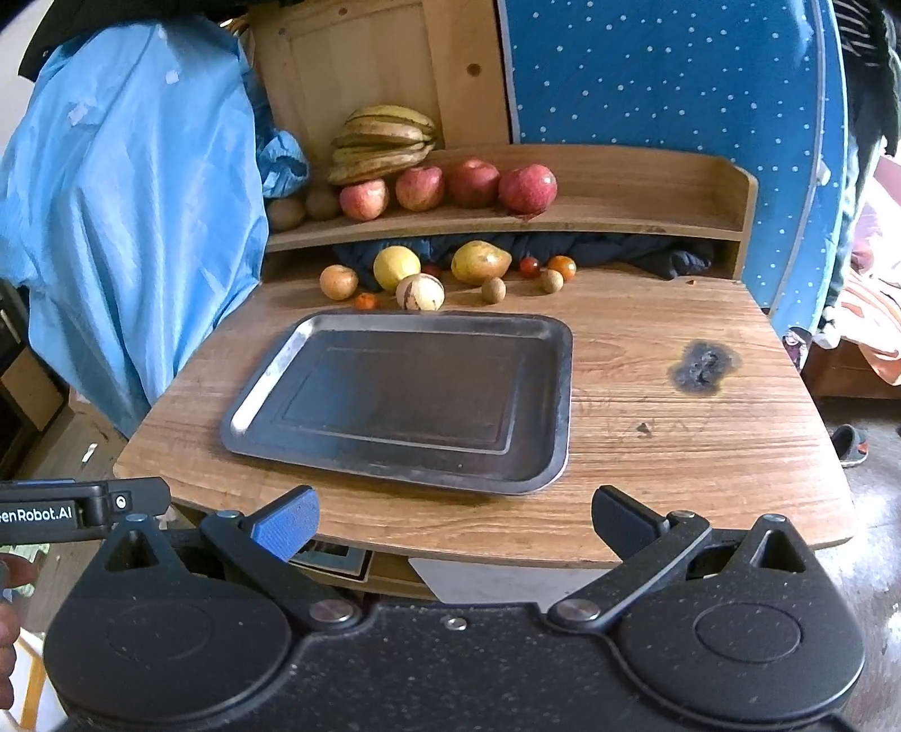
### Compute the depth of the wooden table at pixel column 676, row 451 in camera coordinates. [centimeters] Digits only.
28.5

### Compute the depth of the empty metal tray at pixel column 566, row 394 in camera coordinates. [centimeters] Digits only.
32.6

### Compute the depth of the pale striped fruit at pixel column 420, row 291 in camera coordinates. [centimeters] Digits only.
43.4

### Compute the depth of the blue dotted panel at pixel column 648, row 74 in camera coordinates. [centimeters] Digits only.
37.6

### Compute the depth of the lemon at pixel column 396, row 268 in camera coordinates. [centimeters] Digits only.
46.6

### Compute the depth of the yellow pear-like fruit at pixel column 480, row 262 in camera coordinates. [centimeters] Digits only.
45.5

